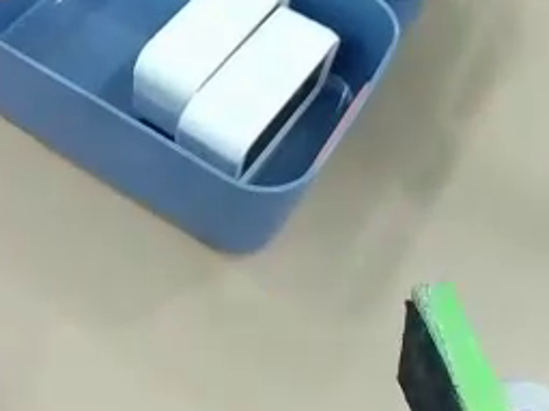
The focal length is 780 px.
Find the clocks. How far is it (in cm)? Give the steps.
Location: (207, 33)
Edge pixels: (175, 15), (226, 59)
Size in pixels = sqrt((226 - 175)^2 + (59 - 15)^2) = 67 px
True size ≈ 4.7 cm
Distance = focal length * true size / size in pixels = 780 * 4.7 / 67 = 54.7 cm
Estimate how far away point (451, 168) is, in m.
0.579
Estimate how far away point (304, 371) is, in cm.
47.0
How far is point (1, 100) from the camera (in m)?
0.541
